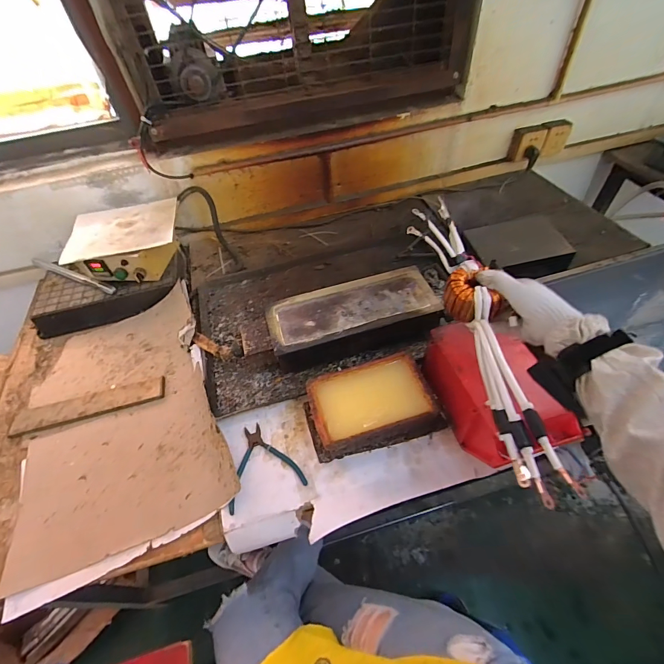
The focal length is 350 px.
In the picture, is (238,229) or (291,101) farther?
(238,229)

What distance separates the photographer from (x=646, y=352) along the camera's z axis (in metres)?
0.386

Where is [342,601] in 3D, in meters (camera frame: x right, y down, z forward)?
(0.019, 0.476, 0.620)

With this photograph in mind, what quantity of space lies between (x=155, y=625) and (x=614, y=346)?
1491 mm

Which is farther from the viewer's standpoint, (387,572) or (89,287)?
(387,572)

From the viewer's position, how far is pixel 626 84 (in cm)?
110.7

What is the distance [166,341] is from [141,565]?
44.6 cm

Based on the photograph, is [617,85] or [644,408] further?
[617,85]

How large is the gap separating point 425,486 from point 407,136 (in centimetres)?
94.4

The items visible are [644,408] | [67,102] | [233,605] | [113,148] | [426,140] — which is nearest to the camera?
[644,408]

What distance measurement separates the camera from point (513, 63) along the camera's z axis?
946 millimetres

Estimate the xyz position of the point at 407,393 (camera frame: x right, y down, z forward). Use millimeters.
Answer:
(129, 106, 603)

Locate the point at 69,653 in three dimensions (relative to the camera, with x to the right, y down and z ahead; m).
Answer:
(-0.777, 0.953, 1.040)

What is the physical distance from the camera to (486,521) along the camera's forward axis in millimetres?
1271

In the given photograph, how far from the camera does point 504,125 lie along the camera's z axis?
1.065 metres

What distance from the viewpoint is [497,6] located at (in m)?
0.836

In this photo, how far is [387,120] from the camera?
3.217 feet

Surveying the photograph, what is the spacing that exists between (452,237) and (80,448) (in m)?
0.810

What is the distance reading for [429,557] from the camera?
4.045ft

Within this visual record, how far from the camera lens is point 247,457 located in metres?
0.619

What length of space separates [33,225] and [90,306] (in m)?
0.322

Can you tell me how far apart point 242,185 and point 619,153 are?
1.331 meters

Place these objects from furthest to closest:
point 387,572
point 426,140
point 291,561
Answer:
point 387,572 → point 426,140 → point 291,561
